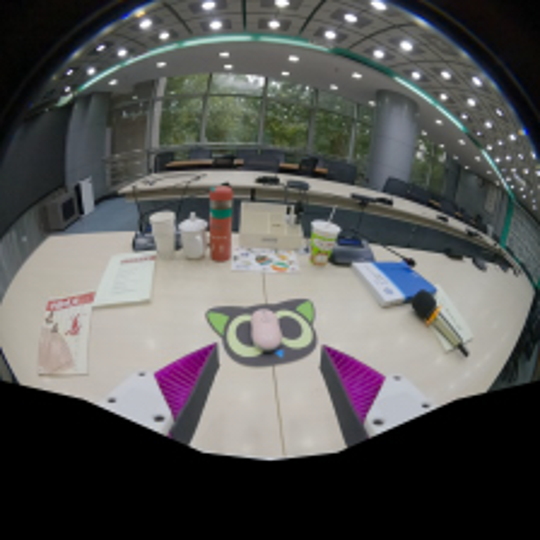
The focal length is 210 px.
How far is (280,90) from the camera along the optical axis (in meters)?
3.710

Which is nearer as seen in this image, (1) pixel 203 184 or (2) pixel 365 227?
(1) pixel 203 184

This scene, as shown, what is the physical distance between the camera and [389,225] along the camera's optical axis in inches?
108.94

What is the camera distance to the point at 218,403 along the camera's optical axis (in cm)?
28.5

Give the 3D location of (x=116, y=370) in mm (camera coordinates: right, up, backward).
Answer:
(-294, -193, -284)

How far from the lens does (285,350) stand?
394mm

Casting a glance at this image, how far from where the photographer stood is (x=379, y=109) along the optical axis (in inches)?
113.92

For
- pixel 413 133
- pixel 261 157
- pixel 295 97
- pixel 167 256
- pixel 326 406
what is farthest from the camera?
pixel 295 97

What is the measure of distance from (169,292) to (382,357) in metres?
0.529

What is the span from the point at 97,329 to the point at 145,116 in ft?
17.763

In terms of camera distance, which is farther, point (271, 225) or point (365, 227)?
point (365, 227)

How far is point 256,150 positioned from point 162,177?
2886 millimetres

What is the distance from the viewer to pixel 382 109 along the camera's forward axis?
9.277 feet

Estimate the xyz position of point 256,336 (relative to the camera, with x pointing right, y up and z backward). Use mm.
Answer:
(-26, -126, -384)

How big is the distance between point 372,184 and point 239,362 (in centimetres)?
439.9

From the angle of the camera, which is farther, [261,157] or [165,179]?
[261,157]

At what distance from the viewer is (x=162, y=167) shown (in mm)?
3839

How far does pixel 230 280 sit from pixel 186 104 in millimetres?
5264

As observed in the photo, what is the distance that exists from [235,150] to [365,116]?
3.735 metres

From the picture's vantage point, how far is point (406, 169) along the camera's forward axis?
317.8 cm

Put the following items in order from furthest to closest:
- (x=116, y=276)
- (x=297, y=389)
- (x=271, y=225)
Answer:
(x=271, y=225), (x=116, y=276), (x=297, y=389)

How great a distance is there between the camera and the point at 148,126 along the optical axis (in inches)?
135.03

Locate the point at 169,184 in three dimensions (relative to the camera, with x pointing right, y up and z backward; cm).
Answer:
(-86.6, 73.3, -156.8)
